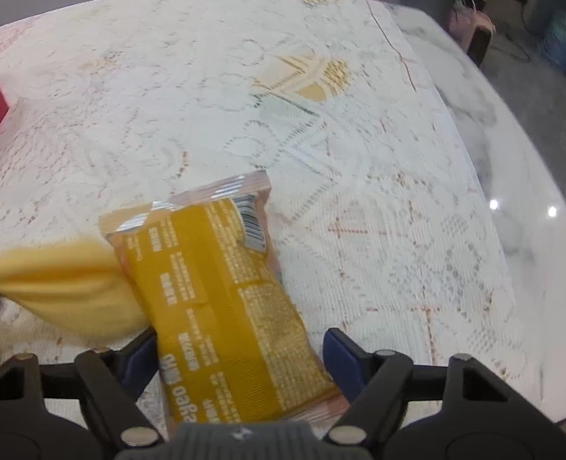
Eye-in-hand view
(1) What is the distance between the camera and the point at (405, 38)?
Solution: Around 375 mm.
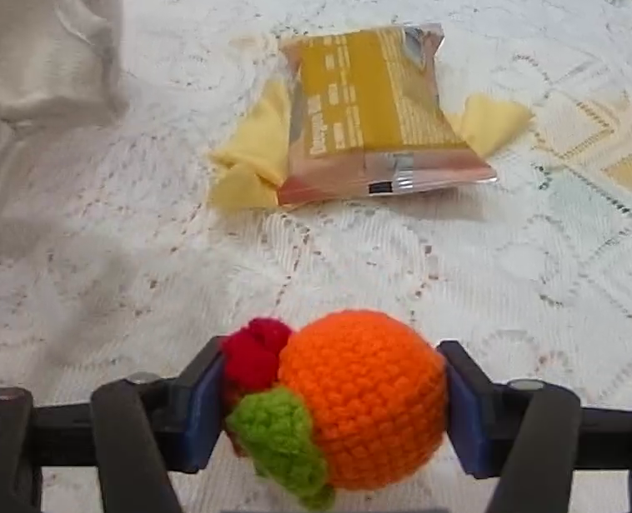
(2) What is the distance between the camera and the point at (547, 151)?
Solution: Around 285 mm.
